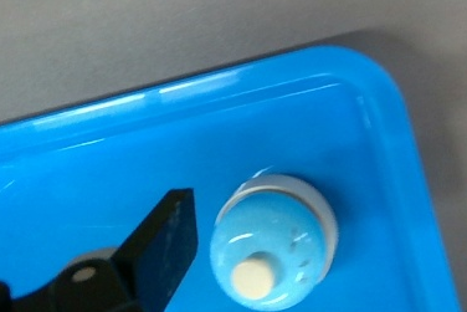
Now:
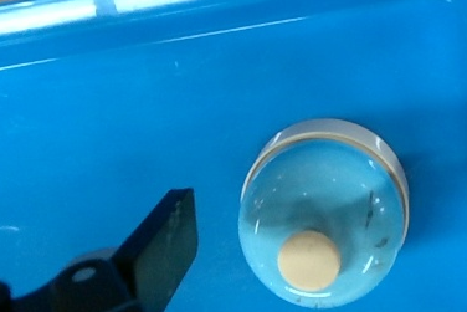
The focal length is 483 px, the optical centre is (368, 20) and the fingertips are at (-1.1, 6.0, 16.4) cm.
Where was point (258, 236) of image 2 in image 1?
[222, 260]
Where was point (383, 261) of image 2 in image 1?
[307, 276]
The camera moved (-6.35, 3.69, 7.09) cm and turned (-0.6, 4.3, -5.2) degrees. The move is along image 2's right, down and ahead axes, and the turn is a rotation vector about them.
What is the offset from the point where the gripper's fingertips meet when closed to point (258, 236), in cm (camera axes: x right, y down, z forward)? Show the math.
Same point in image 1: (222, 260)
Lens distortion: small
With the camera's turn undone = (222, 260) rotated by (0.6, -4.3, 5.2) degrees = (161, 244)
Disparity in x = 161 - 258 = -97 px
Pixels from centre = 161 - 368 = -207 px
Depth = (focal length * move right - pixels from centre * move ahead) / disparity = (483 * (-6.35) - (-207) * 7.09) / (-97) = (-3067.05 - (-1467.63)) / (-97) = -1599.42 / (-97) = 16.5 cm
Right of the camera = (x - centre x) * depth / focal length = (258 - 368) * 16.5 / 483 = -3.8 cm
Down from the camera = (y - centre y) * depth / focal length = (236 - 20) * 16.5 / 483 = 7.4 cm
Offset = (right, down, depth) - fingertips = (-3.8, 7.4, 16.5) - (-1.1, 6.0, 16.4) = (-2.7, 1.4, 0.1) cm
Would the fingertips close on that exact spot? maybe
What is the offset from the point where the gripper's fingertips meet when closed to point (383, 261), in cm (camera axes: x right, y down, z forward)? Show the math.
Same point in image 1: (307, 276)
Lens distortion: small
With the camera's turn undone = (307, 276) rotated by (0.6, -4.3, 5.2) degrees = (247, 265)
Disparity in x = 247 - 383 = -136 px
Pixels from centre = 247 - 368 = -121 px
Depth = (focal length * move right - pixels from centre * move ahead) / disparity = (483 * (-6.35) - (-121) * 7.09) / (-136) = (-3067.05 - (-857.89)) / (-136) = -2209.16 / (-136) = 16.2 cm
Right of the camera = (x - centre x) * depth / focal length = (383 - 368) * 16.2 / 483 = 0.5 cm
Down from the camera = (y - centre y) * depth / focal length = (261 - 20) * 16.2 / 483 = 8.1 cm
Offset = (right, down, depth) - fingertips = (0.5, 8.1, 16.2) - (-1.1, 6.0, 16.4) = (1.6, 2.1, -0.2) cm
Would the fingertips close on that exact spot? no
